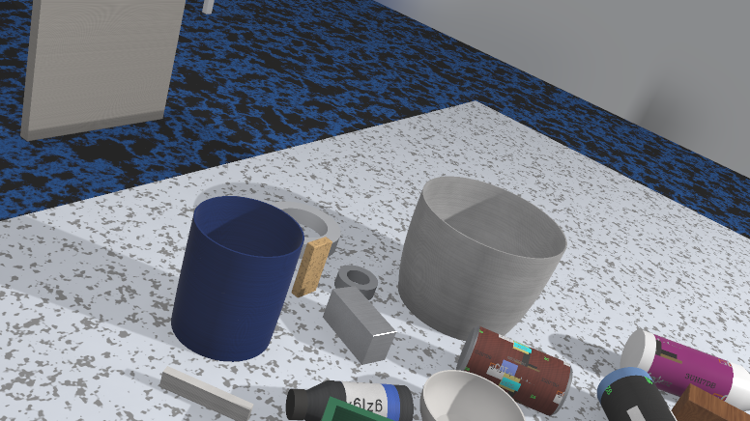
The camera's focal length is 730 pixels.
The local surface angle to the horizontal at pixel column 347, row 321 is 90 deg.
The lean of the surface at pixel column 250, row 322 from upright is 1 deg.
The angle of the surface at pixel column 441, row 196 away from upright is 1 deg.
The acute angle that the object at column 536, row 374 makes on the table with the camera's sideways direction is 14 deg.
